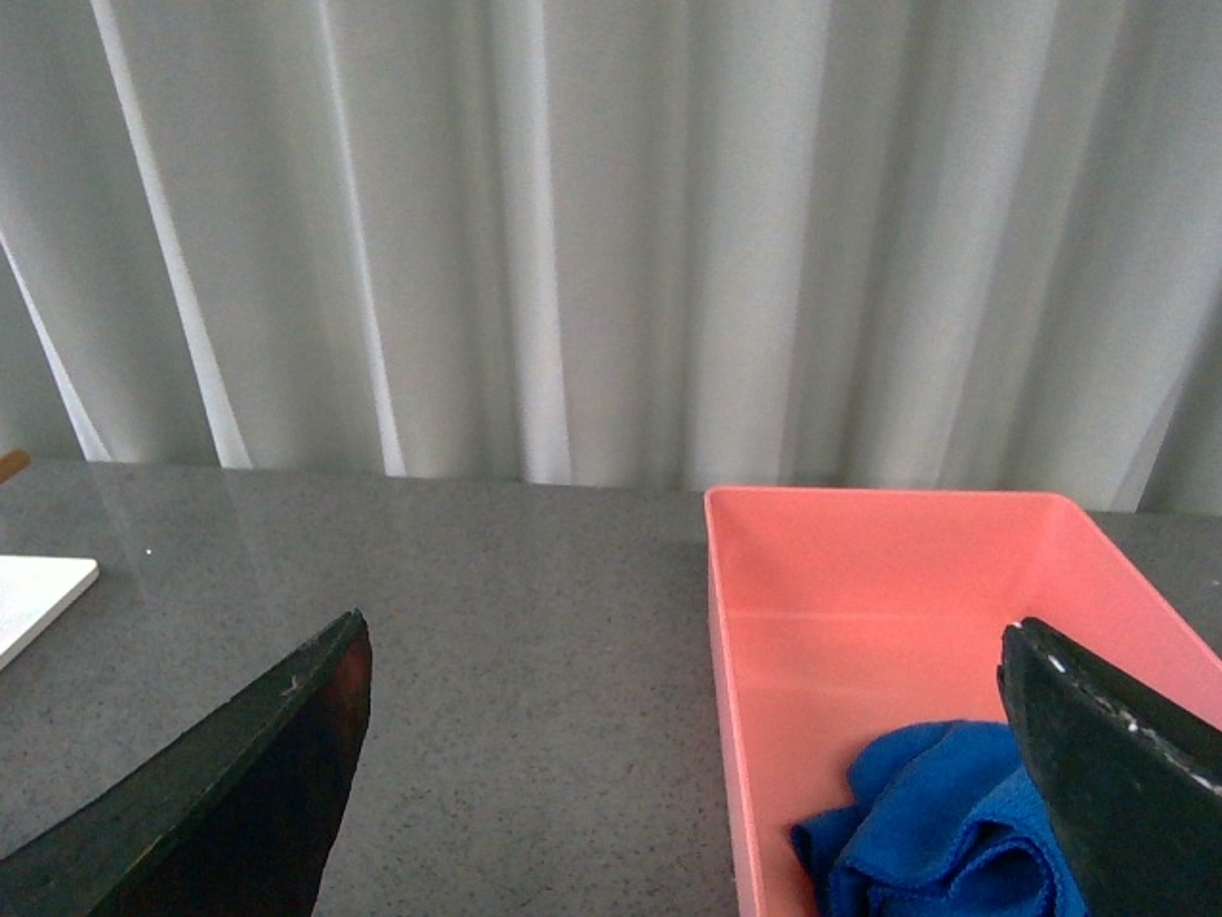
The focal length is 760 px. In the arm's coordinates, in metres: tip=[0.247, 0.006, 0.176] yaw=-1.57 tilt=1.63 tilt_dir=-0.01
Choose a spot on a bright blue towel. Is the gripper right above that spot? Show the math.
Bright blue towel: at (938, 820)
Where the gripper would land: below the image
Offset right in the image ≈ 0.134 m
Offset up in the image ≈ 0.152 m
Image right, in the arm's axes = (cos(yaw), sin(yaw)) = (cos(-1.57), sin(-1.57)) = (0.001, -1.000)
Image up, in the arm's axes = (-sin(yaw), cos(yaw)) = (1.000, 0.001)
Move = offset right × image right + offset up × image up = 0.134 × (0.001, -1.000) + 0.152 × (1.000, 0.001) = (0.152, -0.134) m
Goal = tip + move = (0.247, 0.006) + (0.152, -0.134) = (0.399, -0.128) m
Length of the move = √(0.152² + (-0.134)²) = 0.203 m
Lined up (within 0.02 m)? 0.203 ≥ 0.02, so no
